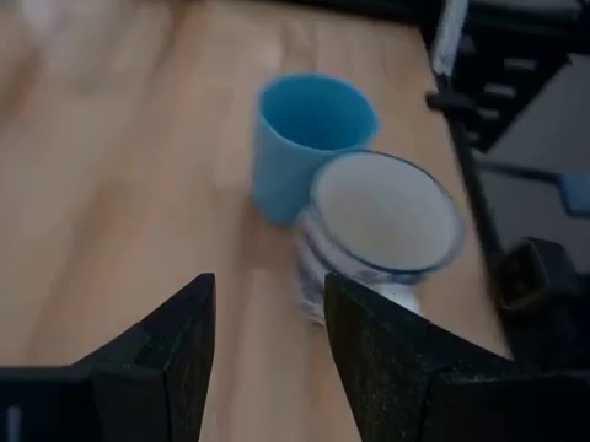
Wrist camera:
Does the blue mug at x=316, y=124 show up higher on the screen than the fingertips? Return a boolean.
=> True.
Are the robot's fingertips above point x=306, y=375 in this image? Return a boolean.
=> True.
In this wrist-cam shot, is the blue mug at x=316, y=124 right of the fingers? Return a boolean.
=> True
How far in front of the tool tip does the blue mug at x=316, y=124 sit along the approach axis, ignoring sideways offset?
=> Roughly 240 mm.
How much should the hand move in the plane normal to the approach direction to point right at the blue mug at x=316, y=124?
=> 53 mm to the right; 21 mm up.
